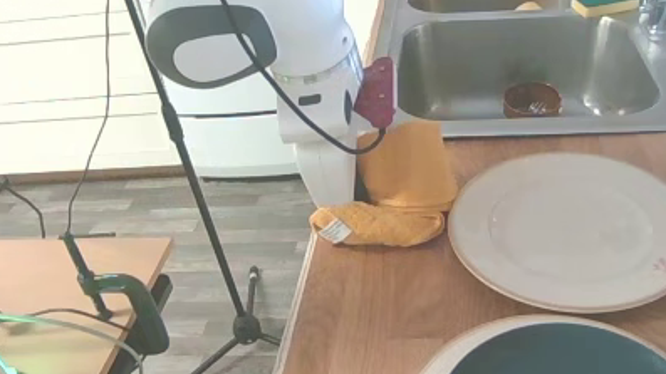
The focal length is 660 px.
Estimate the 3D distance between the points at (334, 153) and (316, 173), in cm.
2.8
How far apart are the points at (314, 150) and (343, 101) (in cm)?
5.2
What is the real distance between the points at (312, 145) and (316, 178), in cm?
3.3
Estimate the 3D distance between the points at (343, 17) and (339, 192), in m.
0.163
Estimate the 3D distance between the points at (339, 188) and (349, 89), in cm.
9.4
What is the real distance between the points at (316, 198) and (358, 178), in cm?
10.9
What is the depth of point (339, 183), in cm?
61.5
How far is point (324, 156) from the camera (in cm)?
60.2
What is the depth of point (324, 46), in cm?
58.9
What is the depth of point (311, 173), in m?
0.610
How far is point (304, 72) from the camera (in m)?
0.598
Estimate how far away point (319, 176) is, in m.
0.612
